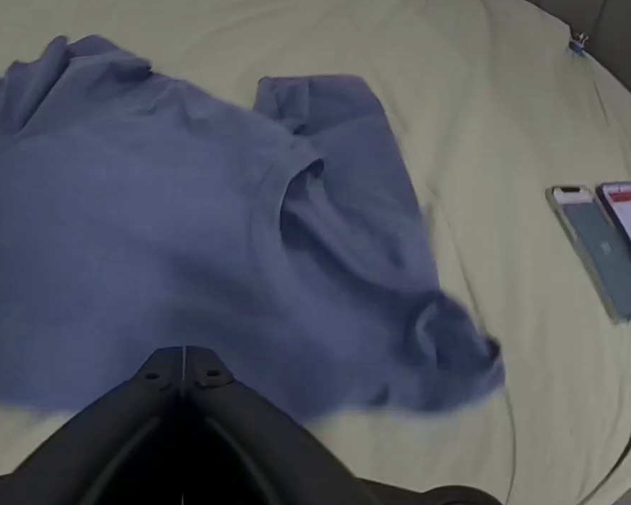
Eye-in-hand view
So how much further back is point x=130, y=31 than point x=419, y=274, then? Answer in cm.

15.5 cm.

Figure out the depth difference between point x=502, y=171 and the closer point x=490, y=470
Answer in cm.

15.5 cm.

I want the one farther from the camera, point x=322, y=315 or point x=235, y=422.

Point x=322, y=315.

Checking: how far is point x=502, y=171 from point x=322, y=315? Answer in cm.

24.3 cm.

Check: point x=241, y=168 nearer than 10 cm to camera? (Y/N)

N.

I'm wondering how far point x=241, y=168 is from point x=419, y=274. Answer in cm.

14.0 cm.

